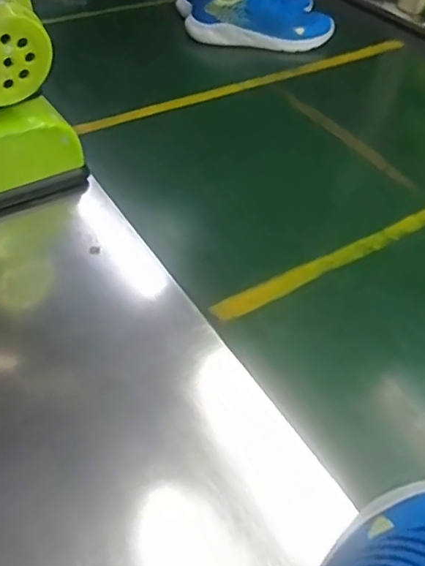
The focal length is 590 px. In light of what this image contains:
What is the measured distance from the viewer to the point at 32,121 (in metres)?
0.577

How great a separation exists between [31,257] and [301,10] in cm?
66.8

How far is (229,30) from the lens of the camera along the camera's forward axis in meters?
0.977

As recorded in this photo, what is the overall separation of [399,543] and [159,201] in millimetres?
634

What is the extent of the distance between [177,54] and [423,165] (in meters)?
0.545

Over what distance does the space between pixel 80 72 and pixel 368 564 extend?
801 mm

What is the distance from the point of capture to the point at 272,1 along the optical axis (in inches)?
37.90

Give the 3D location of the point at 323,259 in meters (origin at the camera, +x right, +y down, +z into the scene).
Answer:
(0.118, -0.032, 0.673)

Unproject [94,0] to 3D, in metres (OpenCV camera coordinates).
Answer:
(-0.243, -0.590, 1.121)

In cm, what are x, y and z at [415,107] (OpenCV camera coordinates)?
(38.7, -34.9, 116.0)

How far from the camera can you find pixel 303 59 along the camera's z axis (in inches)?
39.70

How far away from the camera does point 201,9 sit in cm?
94.8

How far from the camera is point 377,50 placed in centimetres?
105.8

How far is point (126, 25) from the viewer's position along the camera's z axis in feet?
3.330

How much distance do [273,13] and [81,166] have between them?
0.545m

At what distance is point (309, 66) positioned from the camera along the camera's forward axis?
1.003 m

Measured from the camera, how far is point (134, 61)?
38.45 inches
